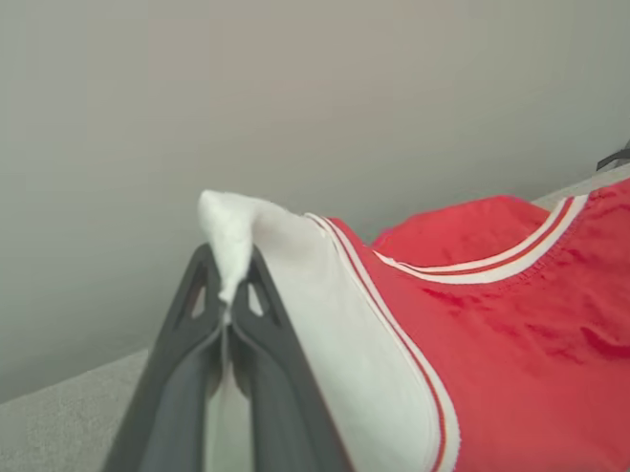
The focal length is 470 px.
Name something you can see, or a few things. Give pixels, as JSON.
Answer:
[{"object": "plain pale wall", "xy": [76, 89]}]

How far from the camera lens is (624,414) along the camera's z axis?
0.933ft

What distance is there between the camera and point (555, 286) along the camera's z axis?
341mm

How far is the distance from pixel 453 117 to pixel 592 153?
29.7 cm

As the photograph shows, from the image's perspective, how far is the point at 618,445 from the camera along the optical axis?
27.2cm

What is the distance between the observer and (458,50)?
20.25 inches

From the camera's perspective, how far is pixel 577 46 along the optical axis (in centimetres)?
60.7

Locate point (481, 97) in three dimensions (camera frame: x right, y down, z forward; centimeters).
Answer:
(18.5, -15.8, 57.7)

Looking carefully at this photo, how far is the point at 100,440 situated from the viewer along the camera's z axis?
247 millimetres

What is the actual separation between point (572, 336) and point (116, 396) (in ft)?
0.91

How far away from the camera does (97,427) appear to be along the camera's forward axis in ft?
0.83

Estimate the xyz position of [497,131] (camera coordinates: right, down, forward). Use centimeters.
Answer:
(21.9, -12.9, 62.8)

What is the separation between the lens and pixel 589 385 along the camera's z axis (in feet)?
0.95
